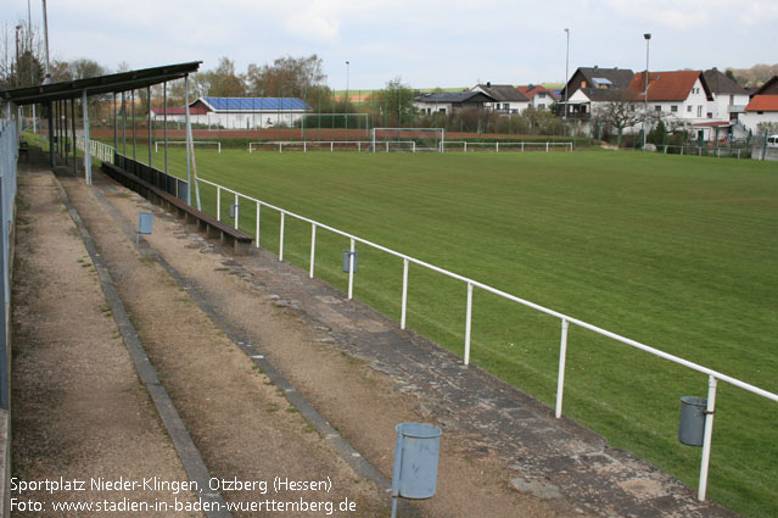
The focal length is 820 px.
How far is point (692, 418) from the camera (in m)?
5.684
